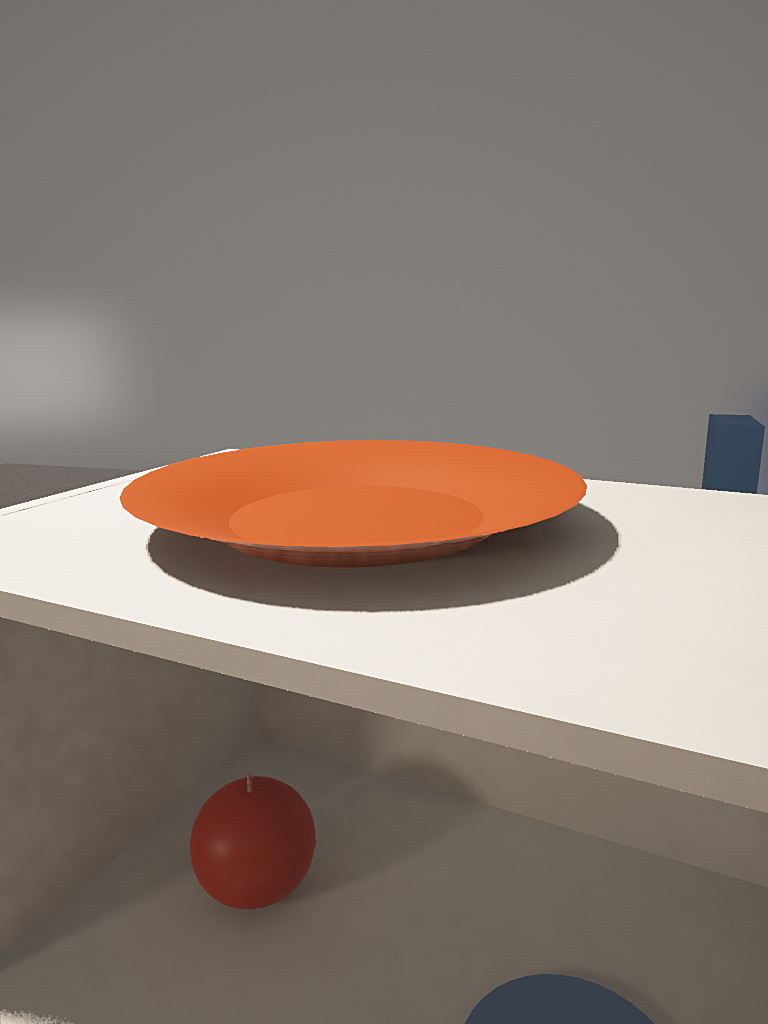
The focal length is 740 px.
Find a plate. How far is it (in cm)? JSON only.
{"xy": [353, 499], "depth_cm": 34.4}
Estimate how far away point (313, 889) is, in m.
0.403
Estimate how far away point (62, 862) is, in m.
0.394
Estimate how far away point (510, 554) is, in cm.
27.6
